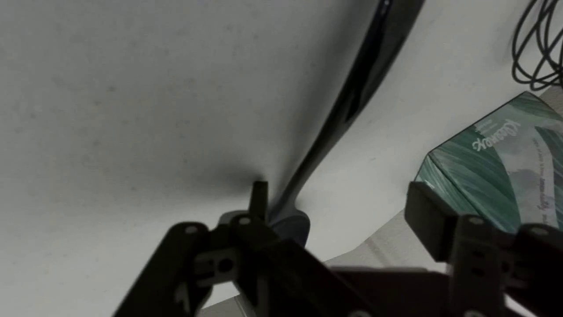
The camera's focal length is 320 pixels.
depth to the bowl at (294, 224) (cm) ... 20.4
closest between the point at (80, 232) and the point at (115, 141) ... point at (115, 141)
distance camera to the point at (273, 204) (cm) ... 18.5
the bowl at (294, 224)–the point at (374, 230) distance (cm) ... 27.7
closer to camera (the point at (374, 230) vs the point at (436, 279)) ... point at (436, 279)
